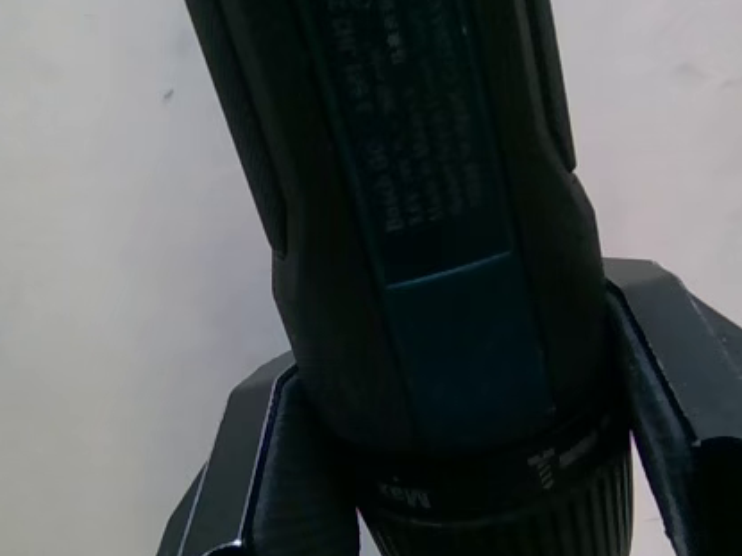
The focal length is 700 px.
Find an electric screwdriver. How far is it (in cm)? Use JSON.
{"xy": [371, 8], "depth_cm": 5.6}
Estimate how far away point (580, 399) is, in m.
0.071
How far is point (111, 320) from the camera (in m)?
0.155
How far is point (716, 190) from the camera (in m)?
0.141
